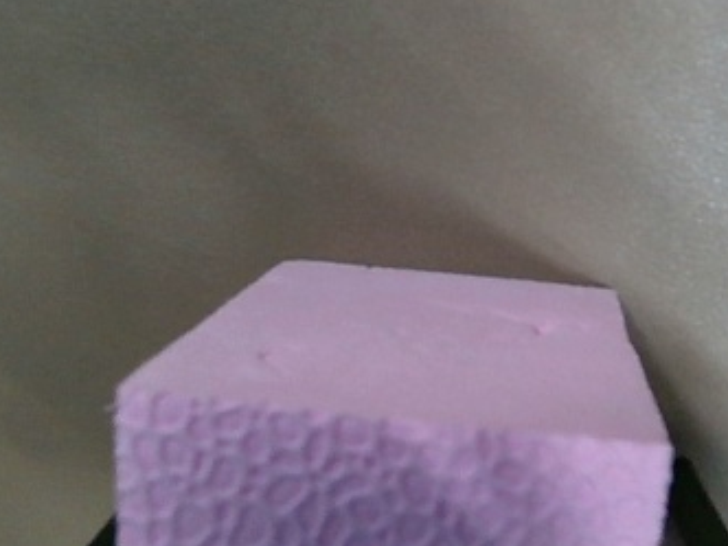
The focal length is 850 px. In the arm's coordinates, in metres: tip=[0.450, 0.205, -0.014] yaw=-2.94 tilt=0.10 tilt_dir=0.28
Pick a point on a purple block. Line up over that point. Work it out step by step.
Purple block: pixel (395, 474)
Spot straight below the gripper: (425, 478)
Gap right in the image: about 0.008 m (measured parallel to the ground, though from here the point appears left of the landing spot)
Gap up in the image: about 0.035 m
Image right, in the arm's axes = (cos(yaw), sin(yaw)) = (cos(-2.94), sin(-2.94)) = (-0.980, -0.200)
Image up, in the arm's axes = (-sin(yaw), cos(yaw)) = (0.200, -0.980)
Move = gap right * image right + gap up * image up = 0.008 * (-0.980, -0.200) + 0.035 * (0.200, -0.980) = (-0.001, -0.036) m
New position = tip + move = (0.450, 0.205) + (-0.001, -0.036) = (0.449, 0.169) m
Distance to move = sqrt((-0.001)^2 + (-0.036)^2) = 0.036 m
Lined up before moving (within 0.02 m)? 0.036 >= 0.02, so no
